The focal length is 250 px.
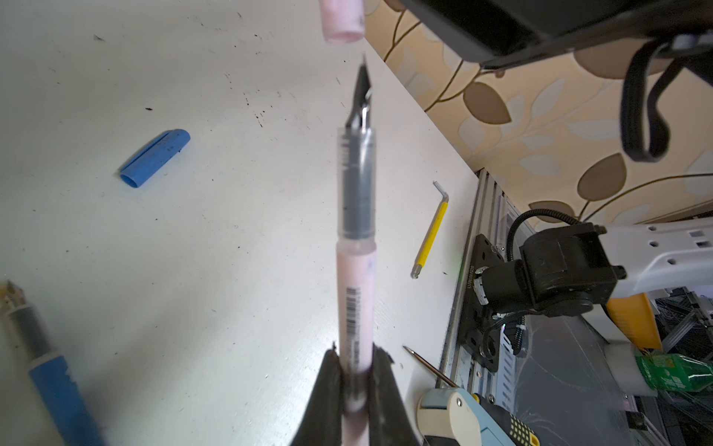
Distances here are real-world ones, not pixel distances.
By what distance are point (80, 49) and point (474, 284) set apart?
47.2 centimetres

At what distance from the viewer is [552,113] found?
0.476 m

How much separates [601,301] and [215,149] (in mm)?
411

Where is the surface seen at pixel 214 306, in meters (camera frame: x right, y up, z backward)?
(-0.104, -0.058, -0.183)

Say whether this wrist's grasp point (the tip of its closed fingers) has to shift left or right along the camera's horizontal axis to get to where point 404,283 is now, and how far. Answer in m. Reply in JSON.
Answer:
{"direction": "right", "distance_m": 0.059}

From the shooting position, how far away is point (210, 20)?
281 mm

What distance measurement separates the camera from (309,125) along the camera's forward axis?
1.011 ft

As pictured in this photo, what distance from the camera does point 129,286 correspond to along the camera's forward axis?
0.160 m

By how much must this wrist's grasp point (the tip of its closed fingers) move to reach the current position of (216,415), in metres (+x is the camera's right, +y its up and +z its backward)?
(-0.090, -0.066, -0.067)

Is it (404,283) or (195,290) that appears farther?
(404,283)

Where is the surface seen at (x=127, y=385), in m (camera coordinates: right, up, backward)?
(-0.133, -0.089, -0.144)

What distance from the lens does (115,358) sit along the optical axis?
146 mm

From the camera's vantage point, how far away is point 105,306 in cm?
15.1

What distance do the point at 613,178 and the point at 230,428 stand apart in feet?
2.313

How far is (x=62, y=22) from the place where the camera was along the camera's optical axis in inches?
7.69

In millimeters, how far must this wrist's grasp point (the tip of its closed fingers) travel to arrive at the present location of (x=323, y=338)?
137

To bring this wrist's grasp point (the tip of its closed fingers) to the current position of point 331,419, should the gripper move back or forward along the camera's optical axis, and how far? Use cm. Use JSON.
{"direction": "back", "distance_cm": 3.0}

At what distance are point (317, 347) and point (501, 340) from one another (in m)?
0.292

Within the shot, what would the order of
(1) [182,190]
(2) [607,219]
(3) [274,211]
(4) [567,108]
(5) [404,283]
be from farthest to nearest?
(2) [607,219], (4) [567,108], (5) [404,283], (3) [274,211], (1) [182,190]

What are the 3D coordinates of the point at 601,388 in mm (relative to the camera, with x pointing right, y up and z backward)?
(485, -308, -491)

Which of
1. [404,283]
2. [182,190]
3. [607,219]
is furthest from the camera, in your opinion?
[607,219]

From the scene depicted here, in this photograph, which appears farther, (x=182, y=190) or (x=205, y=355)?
(x=182, y=190)

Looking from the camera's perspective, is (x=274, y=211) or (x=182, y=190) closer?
(x=182, y=190)

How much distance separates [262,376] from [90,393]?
9.2 cm

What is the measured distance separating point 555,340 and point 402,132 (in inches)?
17.73

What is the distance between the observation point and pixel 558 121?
0.477 meters

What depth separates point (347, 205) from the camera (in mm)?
65
